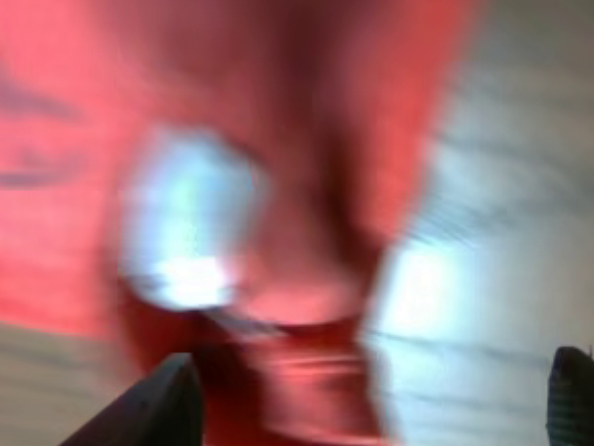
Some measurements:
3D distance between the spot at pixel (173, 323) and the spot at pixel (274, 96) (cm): 7.9
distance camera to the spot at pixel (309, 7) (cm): 14.9
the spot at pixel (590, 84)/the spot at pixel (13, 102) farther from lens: spot at pixel (13, 102)
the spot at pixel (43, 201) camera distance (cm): 19.7
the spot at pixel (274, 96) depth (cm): 16.1
